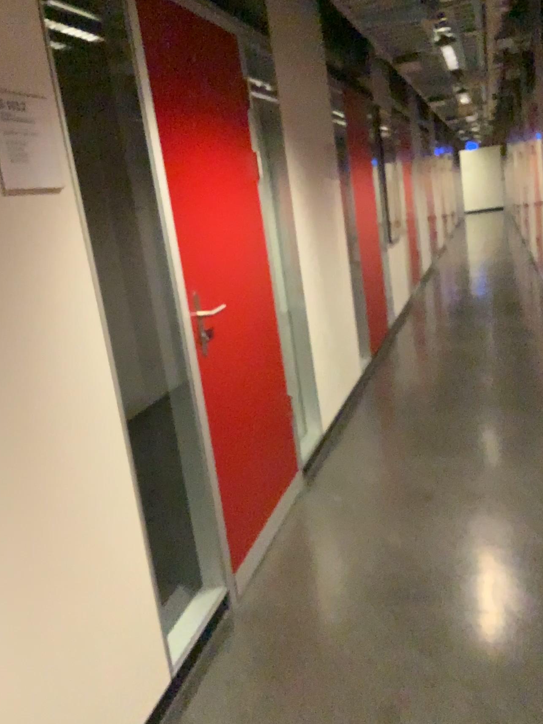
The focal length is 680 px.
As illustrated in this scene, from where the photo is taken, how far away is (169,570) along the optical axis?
271 cm

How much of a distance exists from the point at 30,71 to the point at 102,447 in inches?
35.9

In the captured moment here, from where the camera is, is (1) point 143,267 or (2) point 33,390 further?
(1) point 143,267

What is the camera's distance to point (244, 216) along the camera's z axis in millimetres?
2873

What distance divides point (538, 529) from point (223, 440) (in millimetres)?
1298

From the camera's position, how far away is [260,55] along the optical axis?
3187 mm

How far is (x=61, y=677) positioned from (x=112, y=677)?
0.23m

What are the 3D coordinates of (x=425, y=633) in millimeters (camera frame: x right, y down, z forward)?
(486, 860, 2178)

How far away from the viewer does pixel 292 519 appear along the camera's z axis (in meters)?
3.06

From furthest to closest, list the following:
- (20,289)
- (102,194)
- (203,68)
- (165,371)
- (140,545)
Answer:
1. (102,194)
2. (203,68)
3. (165,371)
4. (140,545)
5. (20,289)

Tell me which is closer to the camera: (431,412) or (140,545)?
(140,545)

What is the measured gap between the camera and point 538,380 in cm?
447

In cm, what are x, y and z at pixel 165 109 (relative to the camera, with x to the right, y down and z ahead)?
(-34, -82, 219)

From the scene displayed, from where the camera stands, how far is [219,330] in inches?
99.1

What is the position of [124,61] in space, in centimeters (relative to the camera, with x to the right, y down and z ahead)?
(-45, -91, 205)

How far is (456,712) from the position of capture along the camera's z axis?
184cm

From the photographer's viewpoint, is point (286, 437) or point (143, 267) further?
point (286, 437)

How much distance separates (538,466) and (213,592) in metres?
1.69

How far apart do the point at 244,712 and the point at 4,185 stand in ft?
5.07

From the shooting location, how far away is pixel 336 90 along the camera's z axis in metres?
4.67

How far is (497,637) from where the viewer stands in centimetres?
212

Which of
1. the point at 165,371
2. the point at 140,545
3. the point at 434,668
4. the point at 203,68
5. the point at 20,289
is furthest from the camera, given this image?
the point at 203,68

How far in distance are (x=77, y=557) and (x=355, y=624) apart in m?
1.07
